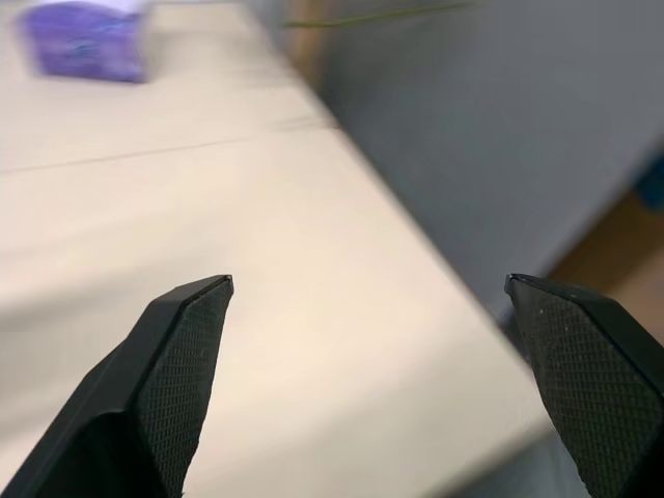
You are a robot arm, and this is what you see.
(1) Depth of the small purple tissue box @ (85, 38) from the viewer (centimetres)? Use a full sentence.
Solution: In camera coordinates, the small purple tissue box @ (85, 38) has a depth of 46.4 cm.
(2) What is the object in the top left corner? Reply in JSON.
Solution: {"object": "purple packet or box"}
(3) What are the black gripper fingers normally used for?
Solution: Grasping and holding objects
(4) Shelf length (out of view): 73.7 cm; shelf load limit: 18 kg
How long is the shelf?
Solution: 73.7 cm
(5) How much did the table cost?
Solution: I can't tell the table's price from a photo.
